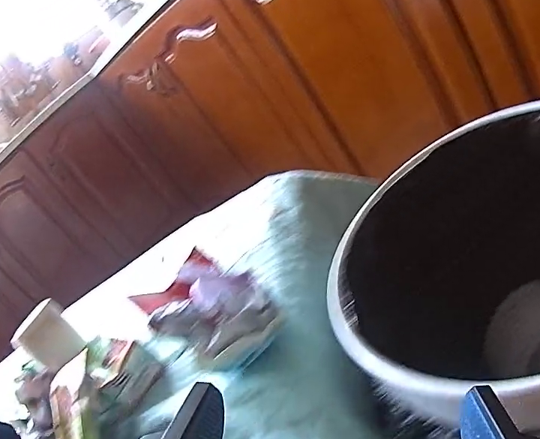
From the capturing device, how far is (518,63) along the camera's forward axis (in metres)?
0.577

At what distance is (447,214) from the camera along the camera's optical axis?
0.288 meters

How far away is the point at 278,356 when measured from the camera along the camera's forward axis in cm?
24.9

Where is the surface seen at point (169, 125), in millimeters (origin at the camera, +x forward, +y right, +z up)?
(1468, -330, 307)

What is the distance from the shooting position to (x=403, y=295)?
26.6cm

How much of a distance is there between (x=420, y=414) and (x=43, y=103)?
2.034 m

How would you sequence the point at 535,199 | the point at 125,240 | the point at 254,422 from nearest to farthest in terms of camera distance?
the point at 254,422 < the point at 535,199 < the point at 125,240

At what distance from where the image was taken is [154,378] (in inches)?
12.53

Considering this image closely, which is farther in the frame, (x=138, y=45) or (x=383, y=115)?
(x=138, y=45)

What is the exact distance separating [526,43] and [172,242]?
539 mm

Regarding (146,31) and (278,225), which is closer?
(278,225)

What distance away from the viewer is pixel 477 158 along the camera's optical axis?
0.280 m

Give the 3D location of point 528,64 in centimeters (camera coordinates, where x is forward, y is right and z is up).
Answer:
(56.9, 36.3, 23.6)

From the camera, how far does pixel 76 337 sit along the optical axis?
1.206 ft

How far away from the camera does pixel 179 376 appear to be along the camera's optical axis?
300mm

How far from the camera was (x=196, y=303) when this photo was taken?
258 mm

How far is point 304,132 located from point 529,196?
0.798 metres

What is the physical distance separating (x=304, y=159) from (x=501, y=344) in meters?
0.876

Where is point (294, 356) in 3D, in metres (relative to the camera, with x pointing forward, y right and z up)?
(0.245, 0.013, -0.074)

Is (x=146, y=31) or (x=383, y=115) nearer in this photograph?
(x=383, y=115)

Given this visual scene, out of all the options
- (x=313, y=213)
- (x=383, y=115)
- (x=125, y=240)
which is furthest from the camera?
(x=125, y=240)

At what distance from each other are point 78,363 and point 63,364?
0.294 feet

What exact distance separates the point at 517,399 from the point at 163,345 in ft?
0.910
